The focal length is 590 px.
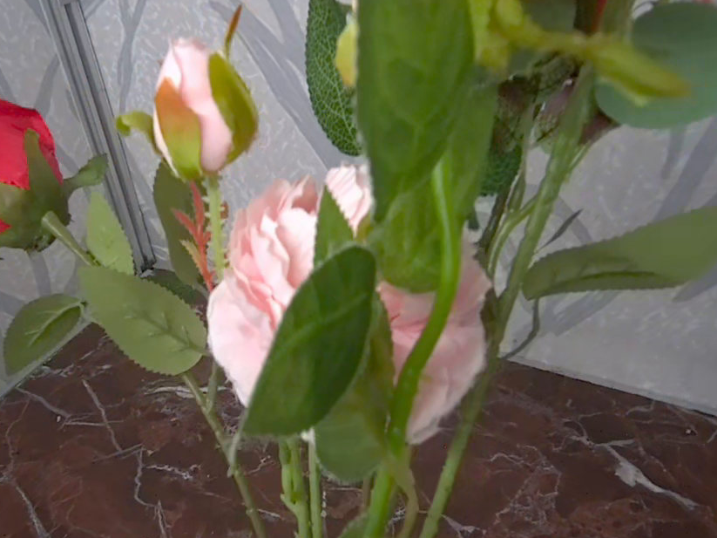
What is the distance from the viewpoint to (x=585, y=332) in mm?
666

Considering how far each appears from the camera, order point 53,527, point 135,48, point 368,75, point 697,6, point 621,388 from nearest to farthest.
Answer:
point 368,75 → point 697,6 → point 53,527 → point 621,388 → point 135,48

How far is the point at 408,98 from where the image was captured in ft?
0.321

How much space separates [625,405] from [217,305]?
22.69 inches

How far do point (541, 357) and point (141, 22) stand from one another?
604 mm

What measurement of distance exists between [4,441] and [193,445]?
0.230 metres

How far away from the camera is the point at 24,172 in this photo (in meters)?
0.257

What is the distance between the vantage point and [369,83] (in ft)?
0.299

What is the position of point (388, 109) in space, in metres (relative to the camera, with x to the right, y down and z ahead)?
(0.004, -0.022, 0.096)

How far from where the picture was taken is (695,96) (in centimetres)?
18.3

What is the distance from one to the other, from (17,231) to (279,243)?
181mm

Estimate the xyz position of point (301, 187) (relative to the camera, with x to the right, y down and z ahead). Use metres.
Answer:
(-0.015, -0.018, 0.149)

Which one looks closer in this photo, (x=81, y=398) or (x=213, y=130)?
(x=213, y=130)

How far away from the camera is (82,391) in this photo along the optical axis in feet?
2.210

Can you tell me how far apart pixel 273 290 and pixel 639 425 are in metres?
0.564

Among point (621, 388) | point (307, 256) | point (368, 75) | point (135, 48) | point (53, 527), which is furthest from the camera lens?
point (135, 48)

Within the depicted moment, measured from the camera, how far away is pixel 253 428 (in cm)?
9.5

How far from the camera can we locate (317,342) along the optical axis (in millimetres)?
103

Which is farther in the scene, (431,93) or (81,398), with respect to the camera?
(81,398)

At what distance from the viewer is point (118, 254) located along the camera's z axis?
25.1 centimetres

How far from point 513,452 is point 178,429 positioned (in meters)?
0.350

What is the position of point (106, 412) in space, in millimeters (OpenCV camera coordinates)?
(-295, 156, 642)

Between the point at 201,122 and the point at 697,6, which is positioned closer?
the point at 201,122
